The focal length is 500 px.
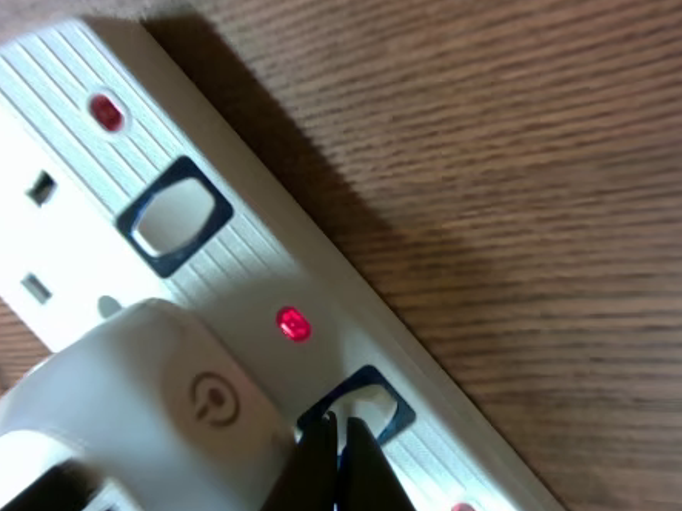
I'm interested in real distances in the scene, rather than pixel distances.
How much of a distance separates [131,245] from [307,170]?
39 mm

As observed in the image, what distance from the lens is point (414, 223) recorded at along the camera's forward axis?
104 millimetres

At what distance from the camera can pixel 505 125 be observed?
0.300 ft

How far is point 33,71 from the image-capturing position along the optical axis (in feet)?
0.307

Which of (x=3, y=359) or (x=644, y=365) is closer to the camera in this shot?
(x=644, y=365)

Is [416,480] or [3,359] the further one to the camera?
[3,359]

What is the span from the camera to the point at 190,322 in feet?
0.304

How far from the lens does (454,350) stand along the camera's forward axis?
4.39 inches

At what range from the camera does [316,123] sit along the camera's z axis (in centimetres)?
10.2

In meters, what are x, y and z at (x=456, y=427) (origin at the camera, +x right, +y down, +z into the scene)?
(0.024, 0.036, 0.104)

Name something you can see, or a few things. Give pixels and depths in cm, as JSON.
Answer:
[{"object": "white plug", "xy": [143, 430], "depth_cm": 7.6}, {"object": "socket", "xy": [51, 122], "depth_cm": 9.5}, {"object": "switch", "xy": [371, 399], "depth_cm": 10.2}]

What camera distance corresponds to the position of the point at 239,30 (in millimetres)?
100

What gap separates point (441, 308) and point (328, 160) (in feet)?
0.131

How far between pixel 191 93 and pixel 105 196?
28 mm

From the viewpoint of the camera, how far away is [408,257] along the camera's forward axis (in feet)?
0.351

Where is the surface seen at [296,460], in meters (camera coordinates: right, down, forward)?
(-0.007, 0.030, 0.073)

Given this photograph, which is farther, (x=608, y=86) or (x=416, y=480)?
(x=416, y=480)

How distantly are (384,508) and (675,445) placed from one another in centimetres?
7.8
